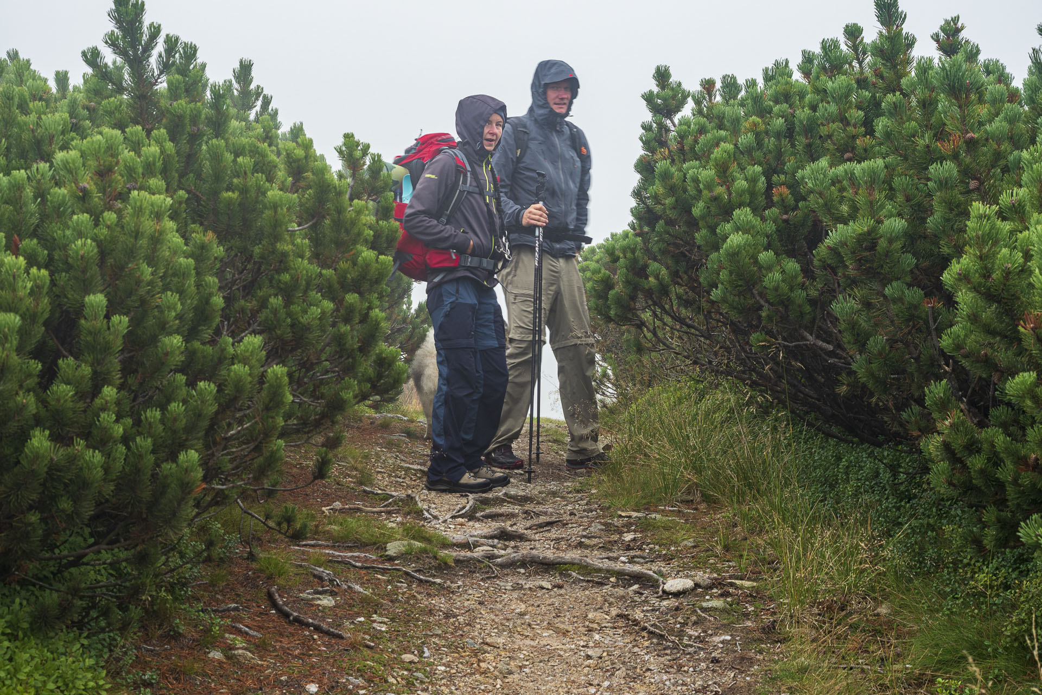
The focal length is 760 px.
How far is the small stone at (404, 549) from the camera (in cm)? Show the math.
Edges: (384, 555), (423, 544)
Actual span ≈ 23.5 cm
Span in pixels = √((423 − 384)² + (555 − 544)²) = 41 px
Distance = focal length × actual span / span in pixels = 760 × 23.5 / 41 = 435.6 cm
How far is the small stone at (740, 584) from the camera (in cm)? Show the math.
Edges: (724, 581), (755, 586)
Actual span ≈ 16.6 cm
Span in pixels = √((755 − 724)² + (586 − 581)²) = 31 px
Distance = focal length × actual span / span in pixels = 760 × 16.6 / 31 = 407.0 cm
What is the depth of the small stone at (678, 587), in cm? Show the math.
Edges: (660, 589), (694, 583)
Actual span ≈ 18.0 cm
Span in pixels = √((694 − 660)² + (589 − 583)²) = 35 px
Distance = focal length × actual span / span in pixels = 760 × 18.0 / 35 = 390.9 cm
